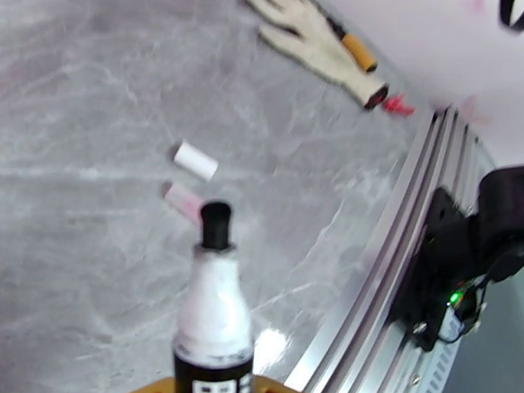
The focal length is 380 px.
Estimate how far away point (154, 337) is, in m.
0.229
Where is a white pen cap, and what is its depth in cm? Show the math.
Location: (194, 161)
Edge pixels: (177, 150), (215, 173)
Apparent size = sqrt((215 - 177)^2 + (173 - 150)^2) = 44 px
Actual size: about 3.2 cm
Distance from the camera = focal length * actual size / apparent size = 380 * 3.2 / 44 = 27.6 cm
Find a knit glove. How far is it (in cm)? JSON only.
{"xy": [312, 36], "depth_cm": 39.5}
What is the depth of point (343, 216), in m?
0.324
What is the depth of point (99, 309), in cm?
22.3
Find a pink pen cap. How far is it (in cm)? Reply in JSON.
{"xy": [183, 199], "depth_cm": 27.0}
